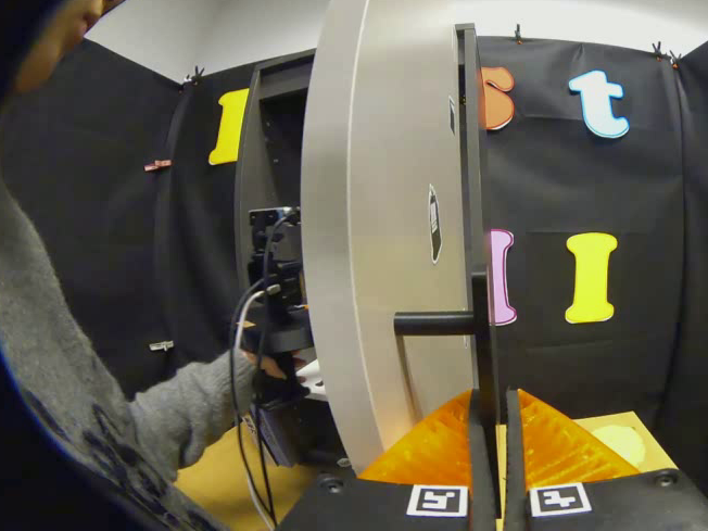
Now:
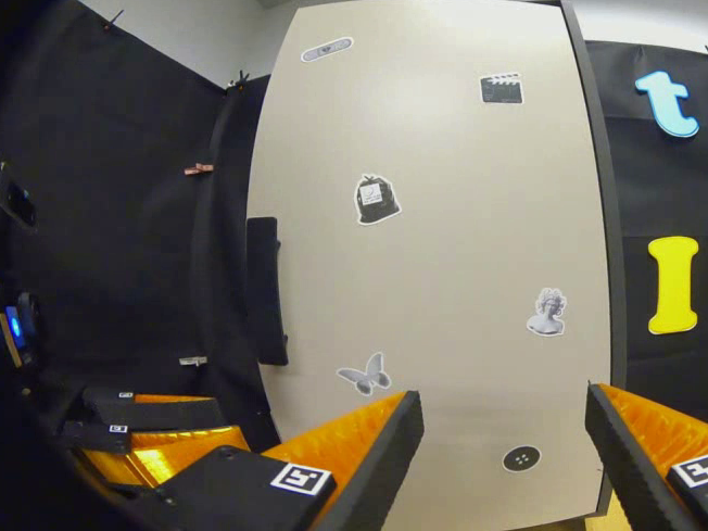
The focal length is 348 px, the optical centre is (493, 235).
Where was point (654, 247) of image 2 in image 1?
[572, 242]
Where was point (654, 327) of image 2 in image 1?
[570, 317]
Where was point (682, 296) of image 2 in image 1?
[599, 289]
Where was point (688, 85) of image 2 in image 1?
[626, 84]
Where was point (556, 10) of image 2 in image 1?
[457, 38]
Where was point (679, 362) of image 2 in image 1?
[595, 349]
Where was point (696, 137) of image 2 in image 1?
[625, 137]
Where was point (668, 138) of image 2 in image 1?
[595, 138]
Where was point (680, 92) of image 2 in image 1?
[615, 93]
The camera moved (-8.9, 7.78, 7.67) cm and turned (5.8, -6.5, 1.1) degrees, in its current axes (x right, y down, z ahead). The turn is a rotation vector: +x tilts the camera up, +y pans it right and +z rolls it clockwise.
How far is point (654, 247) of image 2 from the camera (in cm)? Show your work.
In image 1: (572, 242)
Lens distortion: too large to triangulate
Depth by eye ~ 82.8 cm
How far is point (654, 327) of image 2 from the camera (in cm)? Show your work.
In image 1: (570, 317)
Lens distortion: too large to triangulate
Depth by eye ~ 80.3 cm
